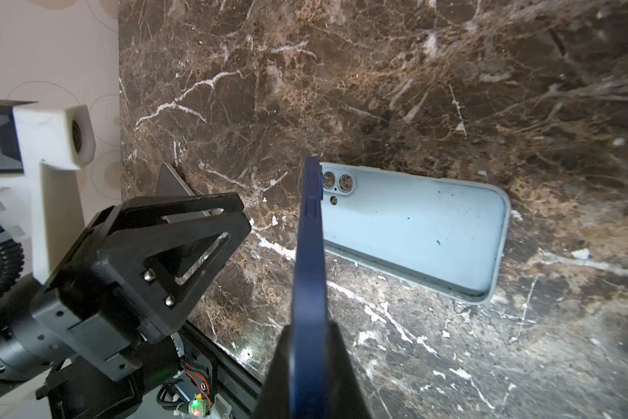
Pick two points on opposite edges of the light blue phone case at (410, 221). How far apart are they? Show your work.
Physical span ≈ 7.5 cm
Edge pixels: (402, 278), (417, 176)
Apparent span = sqrt((417 - 402)^2 + (278 - 176)^2) = 103 px
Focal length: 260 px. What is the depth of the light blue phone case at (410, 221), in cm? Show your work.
Distance = focal length * physical span / apparent span = 260 * 7.5 / 103 = 18.9 cm
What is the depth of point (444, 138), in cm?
18.3
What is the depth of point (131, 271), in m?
0.146
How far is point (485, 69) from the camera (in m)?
0.167
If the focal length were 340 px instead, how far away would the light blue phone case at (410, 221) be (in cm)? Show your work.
Distance = focal length * physical span / apparent span = 340 * 7.5 / 103 = 24.8 cm
